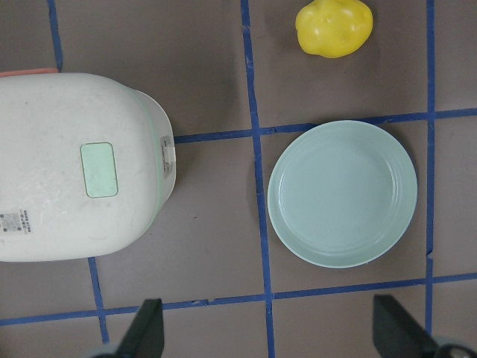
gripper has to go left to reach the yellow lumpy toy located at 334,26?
No

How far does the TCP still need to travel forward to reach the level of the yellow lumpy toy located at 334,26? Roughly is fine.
26 centimeters.

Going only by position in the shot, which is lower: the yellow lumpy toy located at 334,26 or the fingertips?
The fingertips.

